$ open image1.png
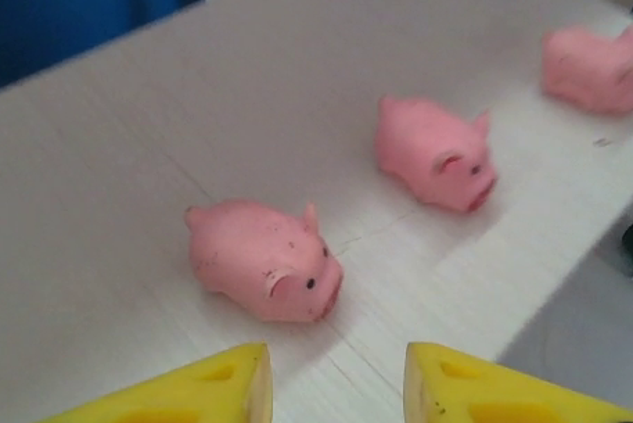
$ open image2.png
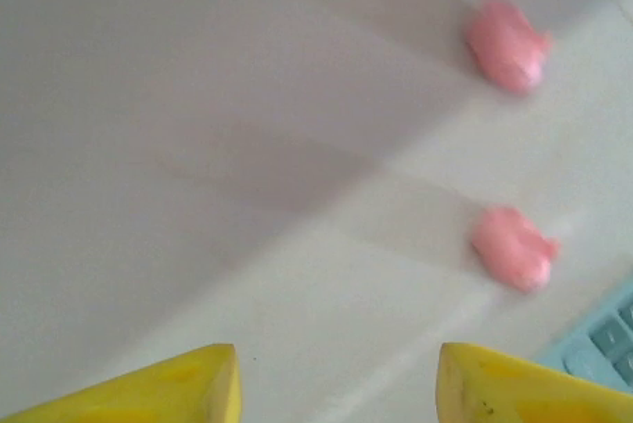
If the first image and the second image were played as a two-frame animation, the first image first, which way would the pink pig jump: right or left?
right
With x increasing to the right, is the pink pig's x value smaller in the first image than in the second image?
yes
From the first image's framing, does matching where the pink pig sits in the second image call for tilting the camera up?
no
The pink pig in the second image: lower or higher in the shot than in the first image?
higher
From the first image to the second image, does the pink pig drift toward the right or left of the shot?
right
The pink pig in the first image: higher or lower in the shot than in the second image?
lower
